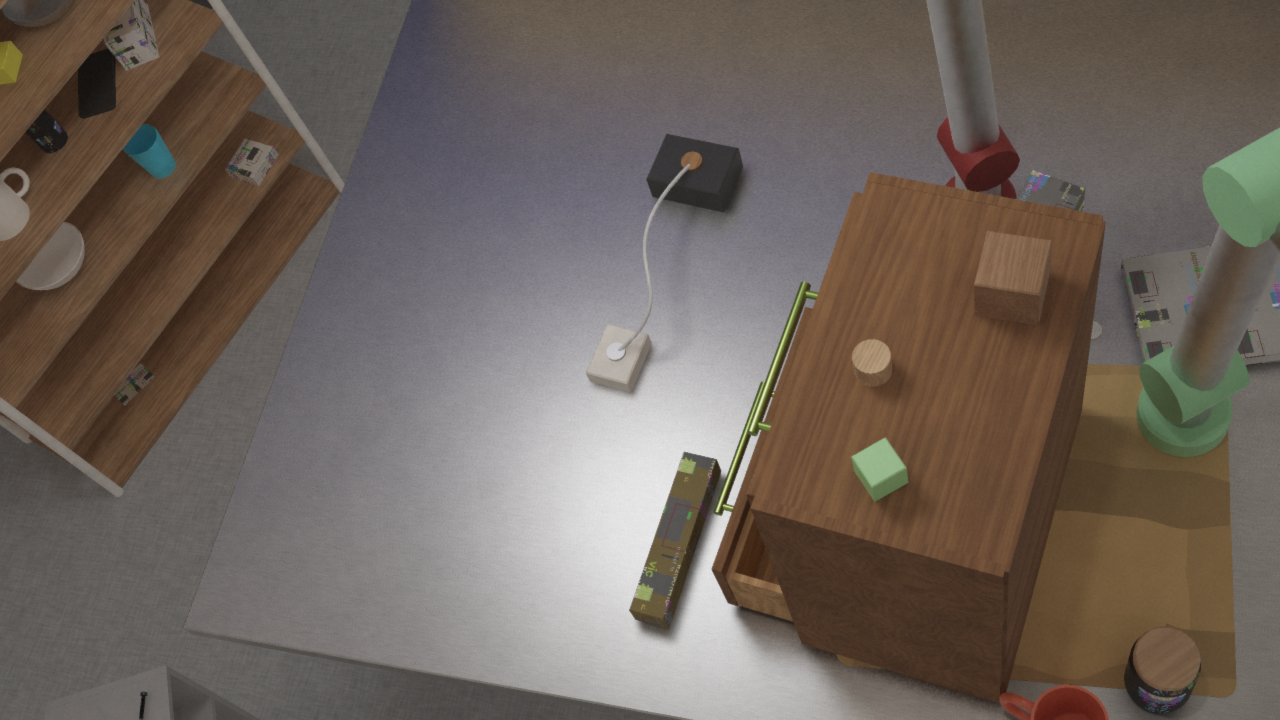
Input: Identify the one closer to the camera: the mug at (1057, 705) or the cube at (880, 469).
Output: the cube
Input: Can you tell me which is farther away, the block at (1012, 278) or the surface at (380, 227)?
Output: the surface at (380, 227)
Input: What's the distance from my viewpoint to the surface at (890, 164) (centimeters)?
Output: 190 cm
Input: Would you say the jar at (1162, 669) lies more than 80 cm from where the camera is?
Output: yes
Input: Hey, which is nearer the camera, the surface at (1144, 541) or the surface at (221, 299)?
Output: the surface at (1144, 541)
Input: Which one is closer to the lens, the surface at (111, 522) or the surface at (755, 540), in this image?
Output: the surface at (755, 540)
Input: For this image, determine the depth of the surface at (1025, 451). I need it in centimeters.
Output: 125 cm
